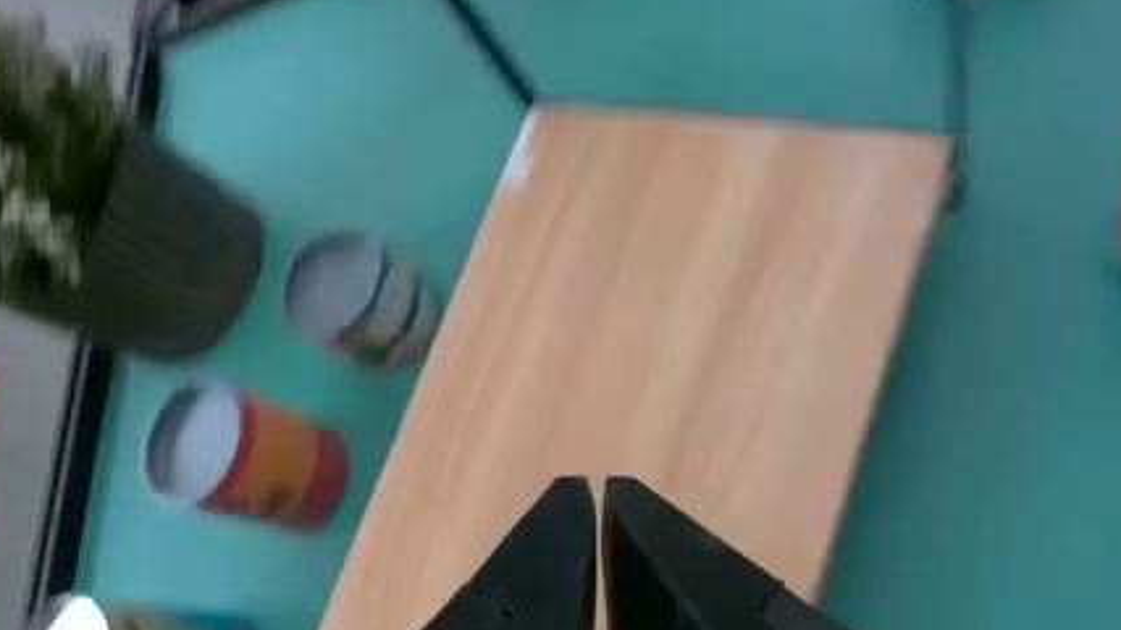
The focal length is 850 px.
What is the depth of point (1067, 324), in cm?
32.7
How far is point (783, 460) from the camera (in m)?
0.313
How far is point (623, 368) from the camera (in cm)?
35.6
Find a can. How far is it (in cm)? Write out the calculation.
Position in the image: (240, 458)
Endpoints: (153, 428), (345, 492)
Size in the image = √((345 - 153)² + (492 - 428)²) = 202 px
Physical size ≈ 10.0 cm
Distance from the camera = focal length · physical size / size in the image = 850 · 10.0 / 202 = 42.1 cm
